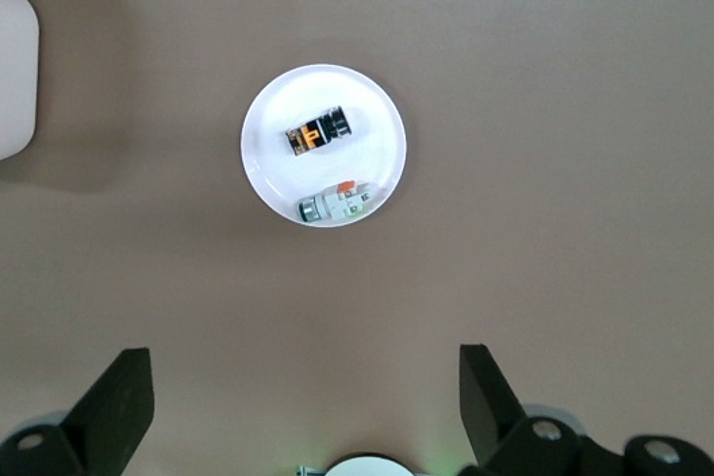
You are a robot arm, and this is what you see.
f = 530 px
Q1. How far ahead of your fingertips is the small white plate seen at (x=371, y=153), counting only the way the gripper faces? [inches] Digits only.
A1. 17.0

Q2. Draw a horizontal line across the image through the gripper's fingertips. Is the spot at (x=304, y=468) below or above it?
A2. below

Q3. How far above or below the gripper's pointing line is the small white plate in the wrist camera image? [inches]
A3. up by 0.9

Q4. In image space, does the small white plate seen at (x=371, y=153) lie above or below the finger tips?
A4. above

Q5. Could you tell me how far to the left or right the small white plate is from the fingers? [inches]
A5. right by 2.0

